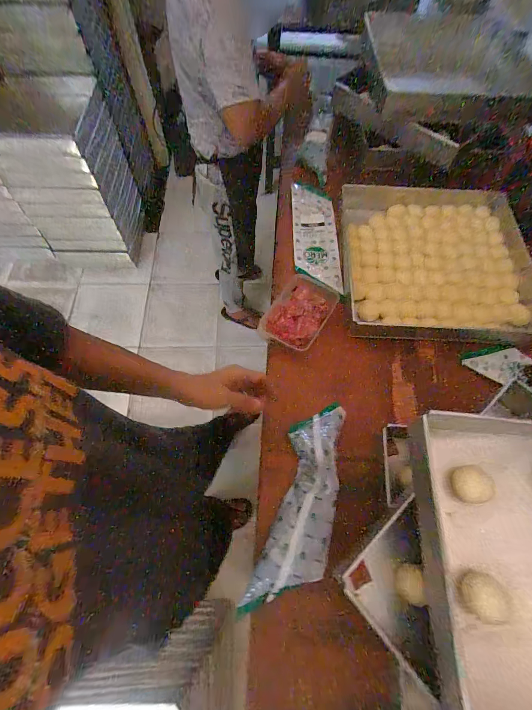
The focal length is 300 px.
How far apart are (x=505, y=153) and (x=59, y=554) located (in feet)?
3.656

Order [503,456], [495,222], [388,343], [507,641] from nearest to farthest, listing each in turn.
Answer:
[507,641] → [503,456] → [388,343] → [495,222]

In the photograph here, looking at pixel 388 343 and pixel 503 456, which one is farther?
pixel 388 343

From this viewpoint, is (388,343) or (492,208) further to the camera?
(492,208)

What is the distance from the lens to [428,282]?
0.692 meters

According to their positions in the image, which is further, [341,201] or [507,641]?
[341,201]

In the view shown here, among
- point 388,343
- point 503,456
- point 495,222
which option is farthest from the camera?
point 495,222

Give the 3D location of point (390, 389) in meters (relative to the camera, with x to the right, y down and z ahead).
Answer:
(0.259, 0.072, 0.622)

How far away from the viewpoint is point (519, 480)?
16.46 inches

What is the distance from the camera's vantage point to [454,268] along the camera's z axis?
0.711m

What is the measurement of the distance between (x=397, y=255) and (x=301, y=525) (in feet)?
2.040

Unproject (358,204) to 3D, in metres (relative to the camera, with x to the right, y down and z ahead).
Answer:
(0.237, -0.386, 0.770)

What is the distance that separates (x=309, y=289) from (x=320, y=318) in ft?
0.267

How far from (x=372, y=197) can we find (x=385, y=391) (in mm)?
497

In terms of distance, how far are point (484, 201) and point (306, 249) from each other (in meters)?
0.485

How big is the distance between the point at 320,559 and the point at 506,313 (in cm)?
62.4

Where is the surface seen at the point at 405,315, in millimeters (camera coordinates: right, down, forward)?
(306, -88, 659)

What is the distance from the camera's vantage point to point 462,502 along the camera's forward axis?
1.306ft

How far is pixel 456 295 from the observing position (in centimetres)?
67.8

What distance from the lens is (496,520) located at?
1.304ft

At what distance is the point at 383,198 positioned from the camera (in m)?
0.763

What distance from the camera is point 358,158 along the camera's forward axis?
0.804m

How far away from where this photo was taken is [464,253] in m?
0.729
